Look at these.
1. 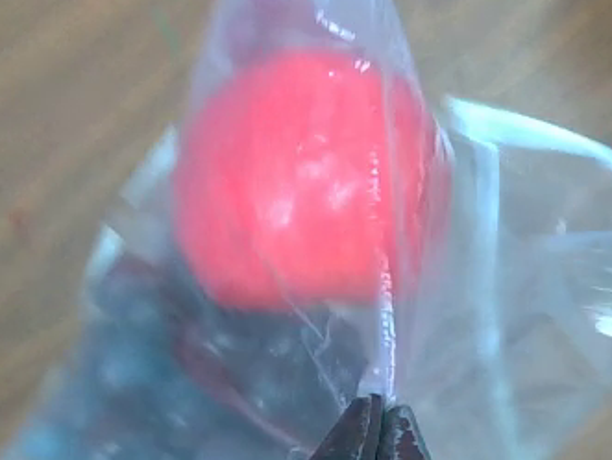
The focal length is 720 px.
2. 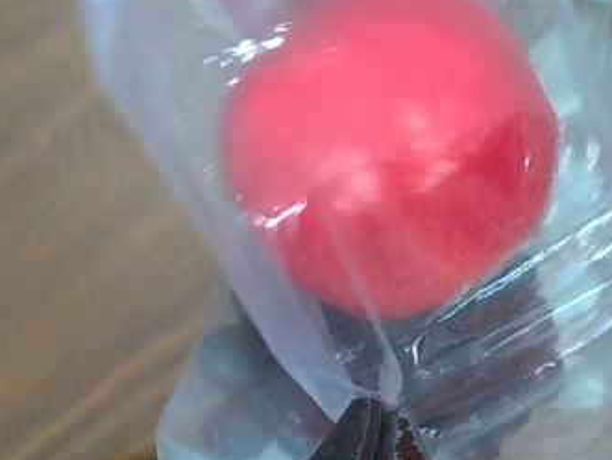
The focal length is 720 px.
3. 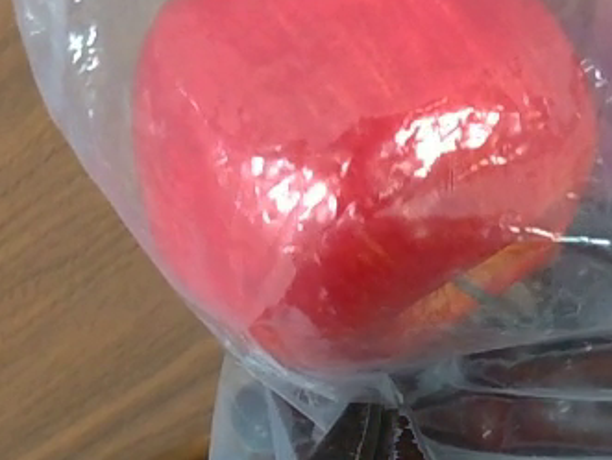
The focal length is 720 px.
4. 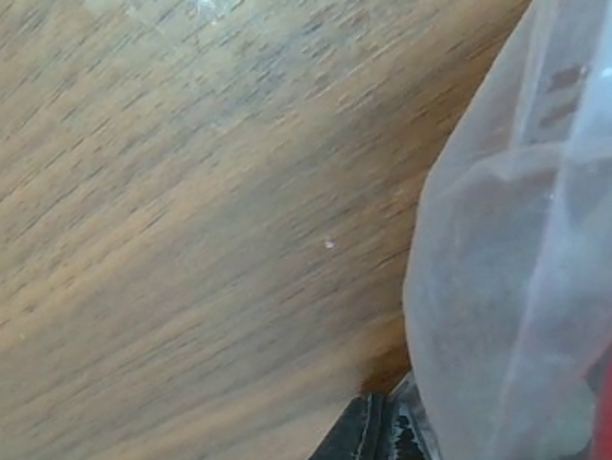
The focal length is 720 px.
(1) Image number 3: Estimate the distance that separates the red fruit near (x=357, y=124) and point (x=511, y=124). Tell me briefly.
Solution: Straight-line distance, the red fruit near (x=357, y=124) to point (x=511, y=124): 25 millimetres.
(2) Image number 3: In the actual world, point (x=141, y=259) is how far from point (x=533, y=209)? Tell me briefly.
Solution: The distance from point (x=141, y=259) to point (x=533, y=209) is 153 millimetres.
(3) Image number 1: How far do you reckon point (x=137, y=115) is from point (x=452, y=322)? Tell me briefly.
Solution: Taking depth into account, point (x=137, y=115) and point (x=452, y=322) are 196 millimetres apart.
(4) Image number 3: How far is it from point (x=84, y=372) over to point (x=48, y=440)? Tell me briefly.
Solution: The distance of point (x=84, y=372) from point (x=48, y=440) is about 38 millimetres.
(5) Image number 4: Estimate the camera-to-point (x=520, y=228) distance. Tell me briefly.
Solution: The camera is separated from point (x=520, y=228) by 120 millimetres.
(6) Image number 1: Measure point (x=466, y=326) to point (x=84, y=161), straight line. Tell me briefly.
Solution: The 3D distance between point (x=466, y=326) and point (x=84, y=161) comes to 218 millimetres.
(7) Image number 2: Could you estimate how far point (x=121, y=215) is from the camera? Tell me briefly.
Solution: The distance between the lens and point (x=121, y=215) is 292 millimetres.
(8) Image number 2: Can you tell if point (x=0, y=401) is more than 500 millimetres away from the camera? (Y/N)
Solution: N
